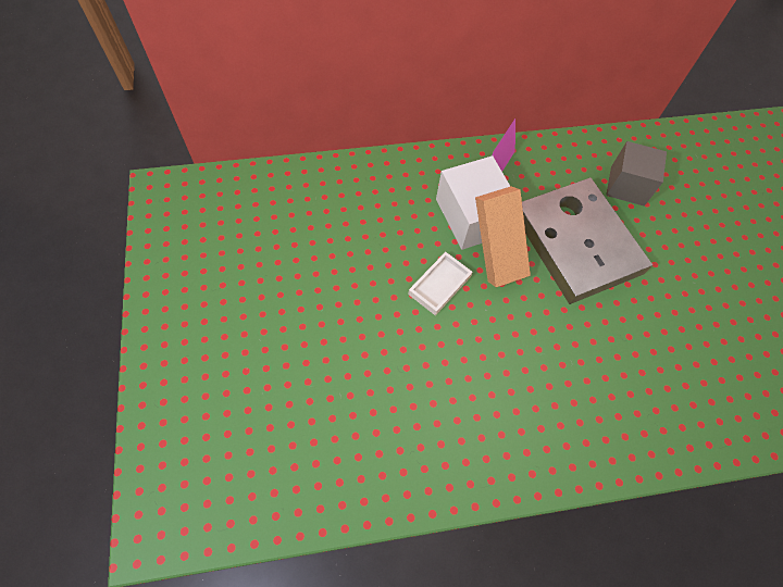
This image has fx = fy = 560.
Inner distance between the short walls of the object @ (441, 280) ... 66mm
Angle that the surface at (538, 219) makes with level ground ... 0°
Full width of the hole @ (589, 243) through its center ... 13mm
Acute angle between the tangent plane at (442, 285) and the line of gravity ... 90°
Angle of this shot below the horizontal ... 64°
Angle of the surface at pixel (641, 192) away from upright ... 0°
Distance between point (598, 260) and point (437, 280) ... 210mm
